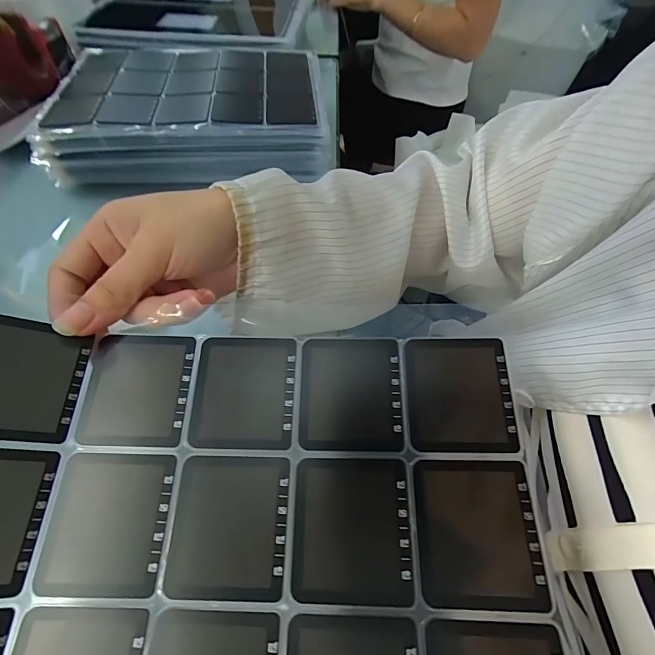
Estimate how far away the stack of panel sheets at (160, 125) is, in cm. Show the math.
Endpoints: (28, 137), (330, 133)
True size ≈ 34.2 cm
Size in the image = sqrt((330 - 28)^2 + (137 - 133)^2) = 302 px
Focal length ≈ 380 px
Distance from the camera = focal length * true size / size in the image = 380 * 34.2 / 302 = 43.0 cm
